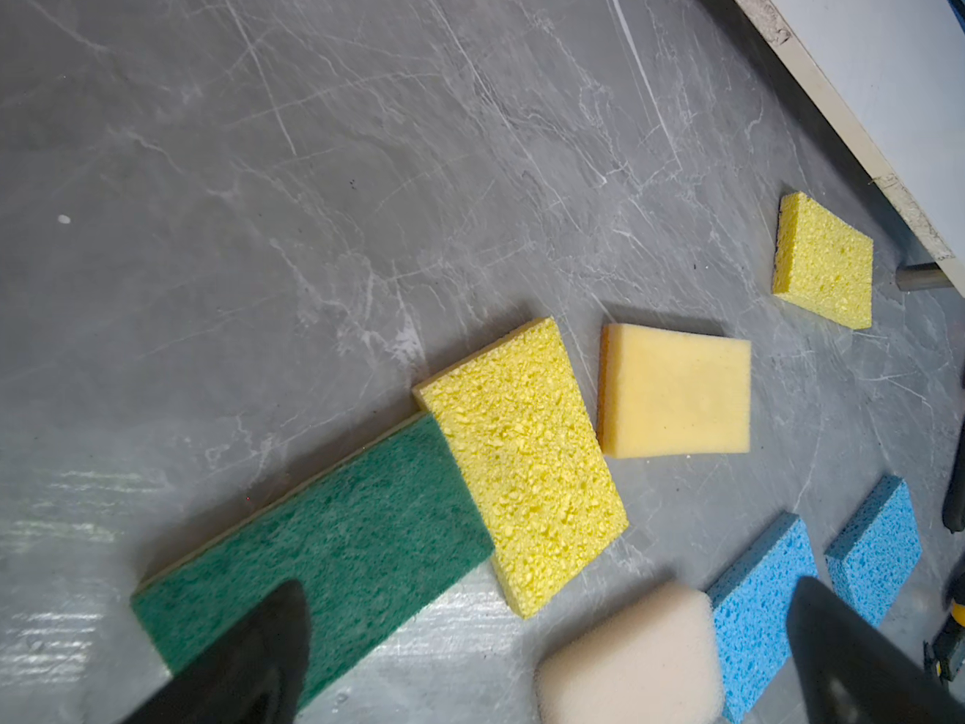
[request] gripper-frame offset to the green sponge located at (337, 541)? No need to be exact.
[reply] 8 cm left, 7 cm down, 7 cm forward
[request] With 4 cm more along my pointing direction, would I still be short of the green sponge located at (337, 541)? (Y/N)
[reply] Y
